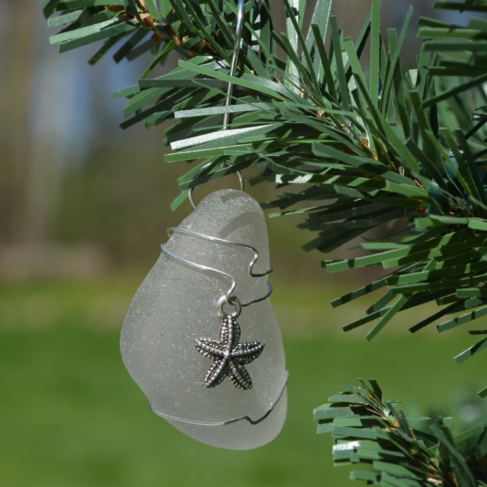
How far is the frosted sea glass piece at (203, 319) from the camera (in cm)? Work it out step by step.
Edges: (208, 195), (245, 450)
Real size ≈ 5.1 cm
Size in the image = √((245 - 208)² + (450 - 195)²) = 258 px
Focal length ≈ 1290 px
Distance from the camera = focal length · real size / size in the image = 1290 · 5.1 / 258 = 25.5 cm
